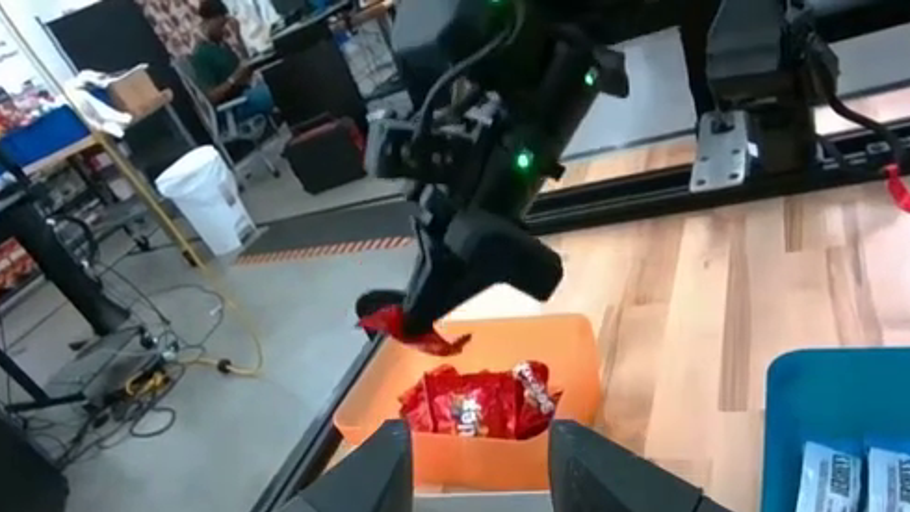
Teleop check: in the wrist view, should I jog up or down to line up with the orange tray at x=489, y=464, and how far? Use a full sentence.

In the end effector frame, the vertical misalignment between the approach axis and the orange tray at x=489, y=464 is 6.2 inches down.

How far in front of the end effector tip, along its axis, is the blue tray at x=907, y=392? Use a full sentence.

The forward distance from the fingertips along the gripper's axis to the blue tray at x=907, y=392 is 7.7 inches.

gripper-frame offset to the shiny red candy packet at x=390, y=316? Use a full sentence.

The hand-frame displacement from the fingertips to the shiny red candy packet at x=390, y=316 is 1.4 inches left, 2.9 inches down and 12.2 inches forward.

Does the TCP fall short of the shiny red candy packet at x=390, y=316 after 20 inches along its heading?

no

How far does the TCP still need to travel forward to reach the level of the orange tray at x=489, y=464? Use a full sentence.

The forward distance from the fingertips along the gripper's axis to the orange tray at x=489, y=464 is 9.8 inches.

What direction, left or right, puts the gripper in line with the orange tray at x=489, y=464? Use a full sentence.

To center on the orange tray at x=489, y=464, the arm must translate right.

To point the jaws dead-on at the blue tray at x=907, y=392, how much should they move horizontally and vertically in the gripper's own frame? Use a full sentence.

The alignment correction needed for the blue tray at x=907, y=392 in the gripper's own frame is 9.7 inches right and 3.2 inches down.

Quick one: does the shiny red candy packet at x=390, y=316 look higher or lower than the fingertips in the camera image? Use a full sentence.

In the camera image, the shiny red candy packet at x=390, y=316 appears higher than the fingertips.

